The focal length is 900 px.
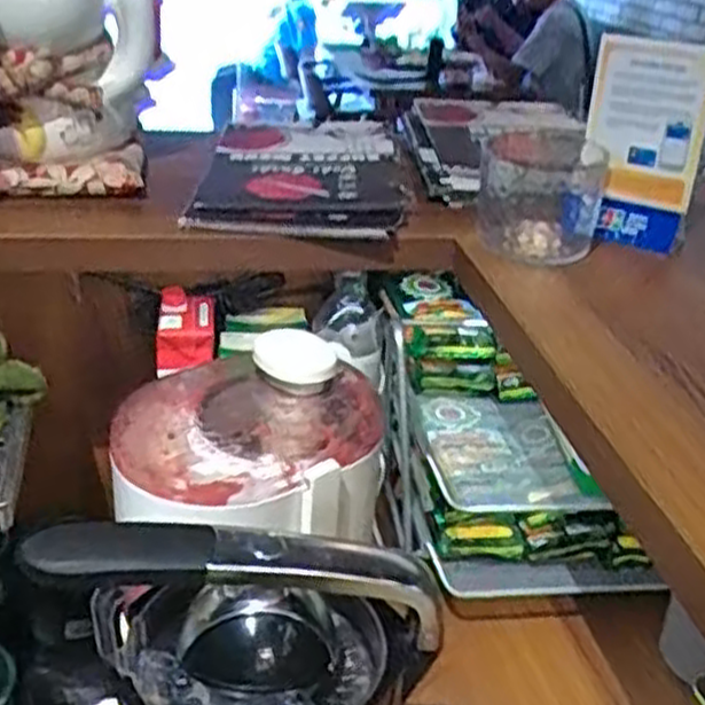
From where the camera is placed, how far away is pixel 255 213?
872mm

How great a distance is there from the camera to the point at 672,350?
2.203ft

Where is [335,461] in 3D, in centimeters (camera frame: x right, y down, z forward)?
(-1.6, 10.2, 84.7)

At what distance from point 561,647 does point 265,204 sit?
505 millimetres

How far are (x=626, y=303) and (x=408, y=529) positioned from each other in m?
0.308

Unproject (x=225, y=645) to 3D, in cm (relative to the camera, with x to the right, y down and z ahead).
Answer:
(-7.2, 16.7, 51.3)

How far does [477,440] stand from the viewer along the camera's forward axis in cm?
87.6

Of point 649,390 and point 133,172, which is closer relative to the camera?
point 649,390

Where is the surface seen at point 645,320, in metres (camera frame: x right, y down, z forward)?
(0.233, -0.025, 0.715)

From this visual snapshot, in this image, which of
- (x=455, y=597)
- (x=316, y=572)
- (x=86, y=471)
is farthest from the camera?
(x=86, y=471)

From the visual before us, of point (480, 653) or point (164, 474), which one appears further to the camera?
point (480, 653)

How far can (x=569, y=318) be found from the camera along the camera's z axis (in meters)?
0.699

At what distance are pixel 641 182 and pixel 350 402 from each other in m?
0.345

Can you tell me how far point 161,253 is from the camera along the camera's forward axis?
84.0 centimetres

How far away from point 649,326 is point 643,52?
0.277 metres

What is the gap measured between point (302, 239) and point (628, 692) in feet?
1.660

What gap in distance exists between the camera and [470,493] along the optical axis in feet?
2.675

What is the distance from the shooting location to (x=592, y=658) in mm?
836

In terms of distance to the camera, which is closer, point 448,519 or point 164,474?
point 164,474

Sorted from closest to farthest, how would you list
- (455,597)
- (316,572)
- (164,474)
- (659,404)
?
1. (316,572)
2. (659,404)
3. (164,474)
4. (455,597)

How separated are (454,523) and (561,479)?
0.369 feet

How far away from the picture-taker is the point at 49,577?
0.482m

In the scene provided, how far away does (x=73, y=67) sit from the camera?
2.862 ft
